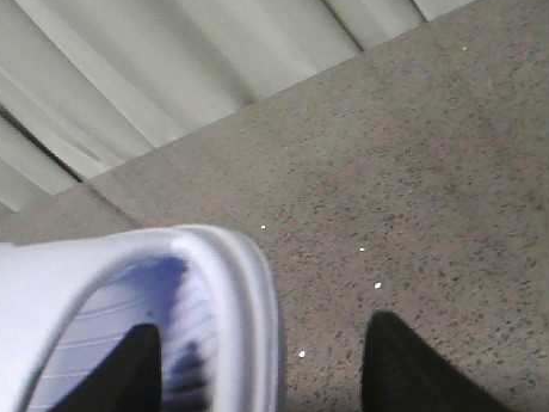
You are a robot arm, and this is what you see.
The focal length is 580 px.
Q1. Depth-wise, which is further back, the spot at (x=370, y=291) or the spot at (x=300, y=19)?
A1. spot at (x=300, y=19)

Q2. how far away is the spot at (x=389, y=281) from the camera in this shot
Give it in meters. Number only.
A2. 0.354

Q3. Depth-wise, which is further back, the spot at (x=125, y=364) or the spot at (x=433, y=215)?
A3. spot at (x=433, y=215)

